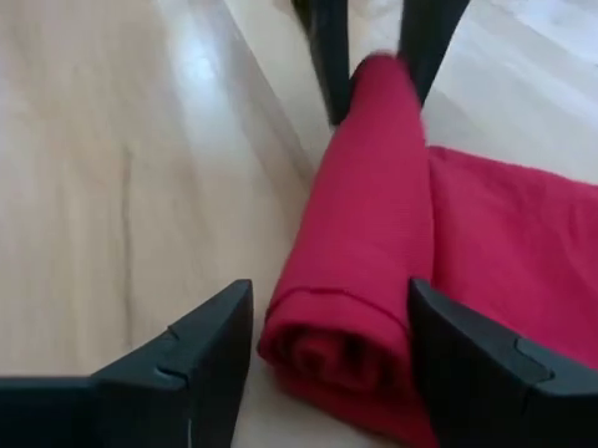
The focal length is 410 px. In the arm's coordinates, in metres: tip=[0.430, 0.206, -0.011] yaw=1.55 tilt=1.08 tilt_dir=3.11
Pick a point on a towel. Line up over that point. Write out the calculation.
Towel: at (359, 269)
Spot straight below the gripper: (331, 293)
Gap right in the image ~ 0.005 m
Gap up in the image ~ -0.003 m
Image right, in the arm's axes = (cos(yaw), sin(yaw)) = (cos(1.55), sin(1.55)) = (0.021, 1.000)
Image up, in the arm's axes = (-sin(yaw), cos(yaw)) = (-1.000, 0.021)
Move = gap right * image right + gap up * image up = 0.005 * (0.021, 1.000) + (-0.003) * (-1.000, 0.021) = (0.003, 0.005) m
Goal = tip + move = (0.430, 0.206) + (0.003, 0.005) = (0.433, 0.211) m
Distance to move = sqrt(0.003**2 + 0.005**2) = 0.006 m
Lined up to begin with (within 0.02 m)? 0.006 < 0.02, so yes
